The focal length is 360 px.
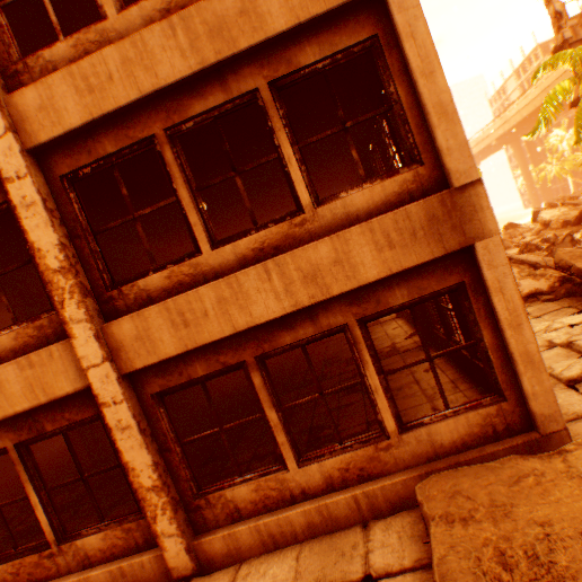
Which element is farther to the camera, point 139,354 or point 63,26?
point 63,26

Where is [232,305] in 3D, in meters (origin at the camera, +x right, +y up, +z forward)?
(-0.69, -0.18, 4.48)

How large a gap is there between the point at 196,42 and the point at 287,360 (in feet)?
37.2

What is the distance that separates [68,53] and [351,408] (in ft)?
22.7

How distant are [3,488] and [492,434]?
1410 cm

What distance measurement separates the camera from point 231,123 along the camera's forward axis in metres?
6.38

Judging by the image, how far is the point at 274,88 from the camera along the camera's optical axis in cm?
441

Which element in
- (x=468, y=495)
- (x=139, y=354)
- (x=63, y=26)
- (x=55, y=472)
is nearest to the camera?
(x=468, y=495)

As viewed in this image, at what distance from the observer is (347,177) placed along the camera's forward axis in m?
13.4

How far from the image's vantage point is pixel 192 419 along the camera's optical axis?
11.0 m

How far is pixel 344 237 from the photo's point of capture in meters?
4.22

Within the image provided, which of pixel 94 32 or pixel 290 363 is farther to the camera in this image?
pixel 290 363

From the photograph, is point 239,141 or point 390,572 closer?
point 390,572

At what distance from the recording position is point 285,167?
4452 millimetres

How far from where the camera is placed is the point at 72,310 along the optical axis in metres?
4.71

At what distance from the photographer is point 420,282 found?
4.25m

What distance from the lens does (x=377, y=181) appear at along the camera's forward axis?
169 inches

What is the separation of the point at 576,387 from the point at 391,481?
137 inches

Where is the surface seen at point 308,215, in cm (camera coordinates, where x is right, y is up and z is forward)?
(23, 91, 440)

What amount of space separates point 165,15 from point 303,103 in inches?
107

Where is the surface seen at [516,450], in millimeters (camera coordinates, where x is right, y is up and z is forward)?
(2701, -1909, 4090)

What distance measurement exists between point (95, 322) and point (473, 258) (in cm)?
469

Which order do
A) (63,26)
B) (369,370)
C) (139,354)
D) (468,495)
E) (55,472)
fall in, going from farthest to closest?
(55,472) > (63,26) > (139,354) > (369,370) > (468,495)
